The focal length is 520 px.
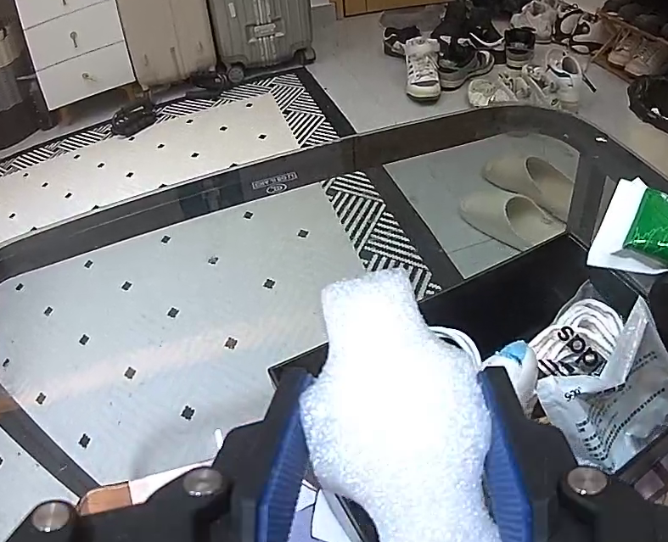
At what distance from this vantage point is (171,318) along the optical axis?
0.936 meters

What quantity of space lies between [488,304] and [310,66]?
5.463 feet

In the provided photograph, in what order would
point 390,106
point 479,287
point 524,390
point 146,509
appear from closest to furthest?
point 146,509 → point 524,390 → point 479,287 → point 390,106

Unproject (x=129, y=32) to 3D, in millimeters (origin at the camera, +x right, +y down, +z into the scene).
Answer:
(-694, -765, 1494)

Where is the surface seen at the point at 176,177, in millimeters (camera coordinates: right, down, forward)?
(-408, -235, 1286)

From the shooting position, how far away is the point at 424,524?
3.52 inches

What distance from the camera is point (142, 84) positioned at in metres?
1.631

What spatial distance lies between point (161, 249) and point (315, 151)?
2.295 ft

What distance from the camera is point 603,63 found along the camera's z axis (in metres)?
1.576

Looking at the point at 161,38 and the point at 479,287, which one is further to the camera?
the point at 161,38

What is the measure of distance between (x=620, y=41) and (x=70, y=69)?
1.916 meters

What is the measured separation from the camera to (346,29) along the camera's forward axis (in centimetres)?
200.7

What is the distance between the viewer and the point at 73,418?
0.788 metres

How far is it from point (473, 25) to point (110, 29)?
1.270 m

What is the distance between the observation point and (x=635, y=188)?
138 millimetres

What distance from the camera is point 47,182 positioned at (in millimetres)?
1379

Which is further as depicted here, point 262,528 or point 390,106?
point 390,106

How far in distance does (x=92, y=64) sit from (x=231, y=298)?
112.4 centimetres

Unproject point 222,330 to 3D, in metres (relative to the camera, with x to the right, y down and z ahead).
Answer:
(-0.197, 0.105, 0.903)

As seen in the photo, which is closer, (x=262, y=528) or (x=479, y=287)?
(x=262, y=528)

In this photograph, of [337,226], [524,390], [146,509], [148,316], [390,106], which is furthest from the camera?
[390,106]

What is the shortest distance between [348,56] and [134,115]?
782mm

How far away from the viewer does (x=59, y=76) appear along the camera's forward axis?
150.8cm
